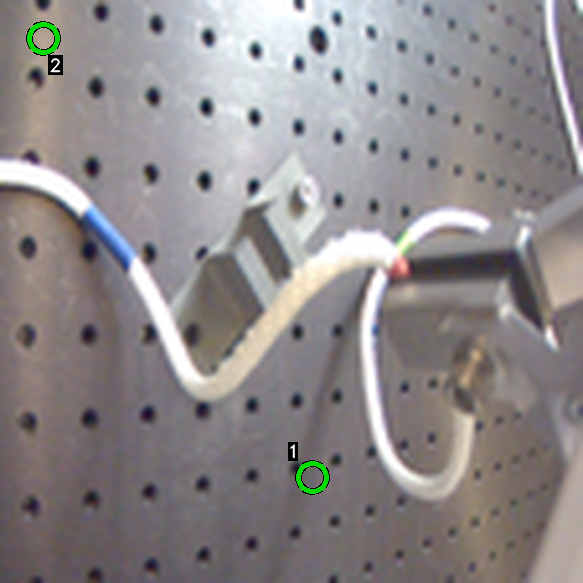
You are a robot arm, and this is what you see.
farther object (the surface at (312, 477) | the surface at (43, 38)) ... surface at (312, 477)
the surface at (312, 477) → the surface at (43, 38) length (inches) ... 7.5
